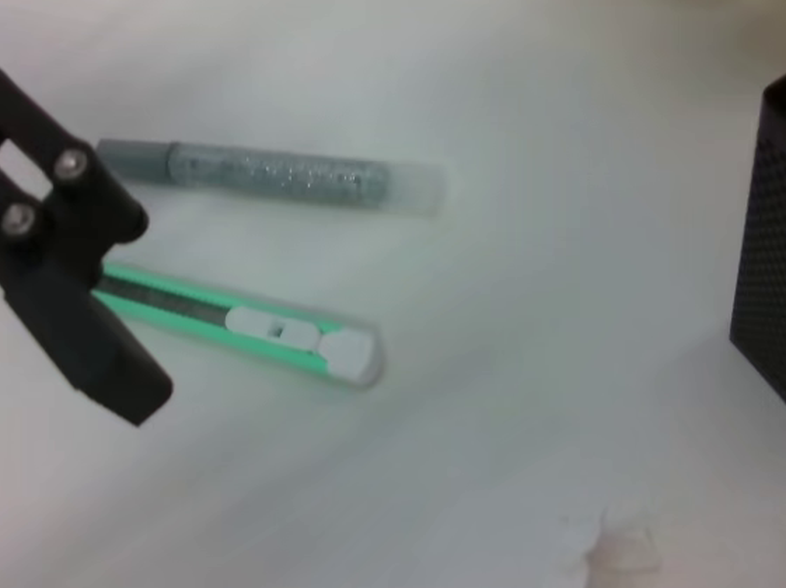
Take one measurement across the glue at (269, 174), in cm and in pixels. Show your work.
Real size ≈ 1.6 cm
Opposite edges: (268, 198), (272, 151)
Size in the image = √((272 − 268)² + (198 − 151)²) = 47 px
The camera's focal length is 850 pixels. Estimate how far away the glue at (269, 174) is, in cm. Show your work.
Depth = focal length × real size / size in the image = 850 × 1.6 / 47 = 28.9 cm
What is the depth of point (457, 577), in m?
0.222
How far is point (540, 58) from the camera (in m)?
0.285
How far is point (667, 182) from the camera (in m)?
0.253
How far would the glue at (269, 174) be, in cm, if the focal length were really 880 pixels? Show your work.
Depth = focal length × real size / size in the image = 880 × 1.6 / 47 = 30.0 cm
